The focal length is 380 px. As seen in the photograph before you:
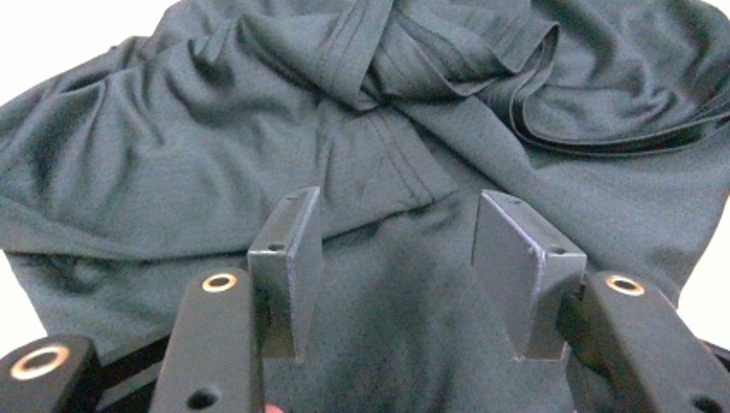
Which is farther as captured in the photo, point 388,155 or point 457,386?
point 388,155

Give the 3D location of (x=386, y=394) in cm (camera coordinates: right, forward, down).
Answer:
(0.7, 11.7, 5.9)

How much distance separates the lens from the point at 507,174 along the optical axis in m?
0.15

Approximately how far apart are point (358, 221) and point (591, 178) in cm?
10.0

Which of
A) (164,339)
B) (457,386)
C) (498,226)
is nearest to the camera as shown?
(164,339)

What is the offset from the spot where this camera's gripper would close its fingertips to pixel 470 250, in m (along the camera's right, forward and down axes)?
(0.029, 0.027, 0.014)

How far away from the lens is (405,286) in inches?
5.22

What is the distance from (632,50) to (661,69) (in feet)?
0.06

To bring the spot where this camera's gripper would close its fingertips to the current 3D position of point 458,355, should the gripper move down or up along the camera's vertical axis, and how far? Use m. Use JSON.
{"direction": "down", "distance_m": 0.047}

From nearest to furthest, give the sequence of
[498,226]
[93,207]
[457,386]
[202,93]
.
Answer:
[498,226]
[457,386]
[93,207]
[202,93]

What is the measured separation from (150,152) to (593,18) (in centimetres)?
22.8

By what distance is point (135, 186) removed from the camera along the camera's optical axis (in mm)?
143

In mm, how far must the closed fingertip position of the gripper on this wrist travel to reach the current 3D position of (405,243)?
31

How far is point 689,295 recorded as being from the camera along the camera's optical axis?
0.14m

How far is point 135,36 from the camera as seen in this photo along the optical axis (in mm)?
183

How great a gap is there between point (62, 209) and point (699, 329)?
230mm

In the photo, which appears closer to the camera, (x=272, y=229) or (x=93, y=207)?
(x=272, y=229)

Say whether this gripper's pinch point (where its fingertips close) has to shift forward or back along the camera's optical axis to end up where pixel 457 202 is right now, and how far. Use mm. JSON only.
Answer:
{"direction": "forward", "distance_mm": 38}

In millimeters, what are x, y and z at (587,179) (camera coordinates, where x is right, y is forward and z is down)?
(93, 155, -11)

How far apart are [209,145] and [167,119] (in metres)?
0.02

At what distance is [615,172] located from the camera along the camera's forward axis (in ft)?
0.52

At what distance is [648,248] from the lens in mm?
139

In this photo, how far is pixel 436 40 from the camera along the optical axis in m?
0.17

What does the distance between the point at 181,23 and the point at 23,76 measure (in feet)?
0.28

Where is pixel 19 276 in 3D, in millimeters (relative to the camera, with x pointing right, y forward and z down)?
(-122, 131, 24)

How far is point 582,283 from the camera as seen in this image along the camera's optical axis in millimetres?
72

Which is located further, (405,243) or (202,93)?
(202,93)
